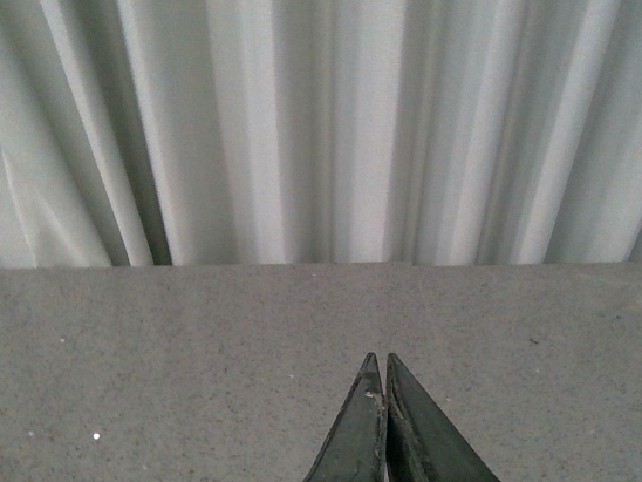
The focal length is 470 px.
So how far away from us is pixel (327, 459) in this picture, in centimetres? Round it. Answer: 7 centimetres
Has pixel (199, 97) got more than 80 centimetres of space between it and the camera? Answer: no
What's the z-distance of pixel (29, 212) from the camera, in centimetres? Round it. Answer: 58 centimetres
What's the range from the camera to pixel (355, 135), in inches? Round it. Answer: 23 inches
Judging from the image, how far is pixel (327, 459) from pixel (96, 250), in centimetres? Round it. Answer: 64 centimetres
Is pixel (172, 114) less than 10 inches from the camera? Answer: no
